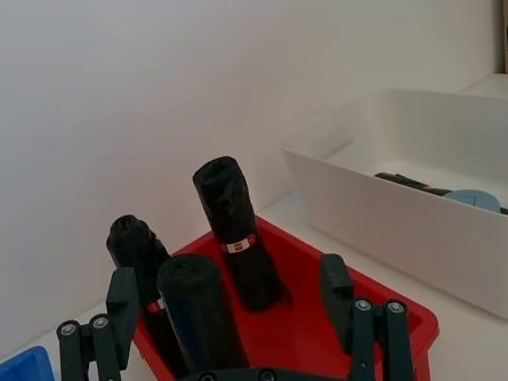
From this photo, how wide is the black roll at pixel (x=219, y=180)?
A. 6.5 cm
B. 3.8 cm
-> B
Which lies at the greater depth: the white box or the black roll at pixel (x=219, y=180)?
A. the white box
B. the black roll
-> A
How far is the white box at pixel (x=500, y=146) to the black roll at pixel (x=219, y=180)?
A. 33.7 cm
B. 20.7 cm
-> A
